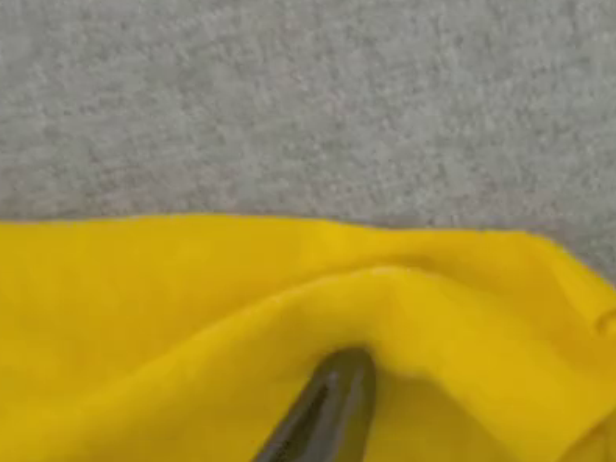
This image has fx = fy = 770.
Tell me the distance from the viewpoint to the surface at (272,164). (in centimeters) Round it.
Depth: 12 cm.

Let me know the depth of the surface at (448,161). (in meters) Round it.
About 0.11 m.

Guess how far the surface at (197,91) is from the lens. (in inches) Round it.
Approximately 5 in.

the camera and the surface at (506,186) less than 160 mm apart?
yes

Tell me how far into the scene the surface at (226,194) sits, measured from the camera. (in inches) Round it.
Maybe 5 in.

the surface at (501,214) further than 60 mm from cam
yes

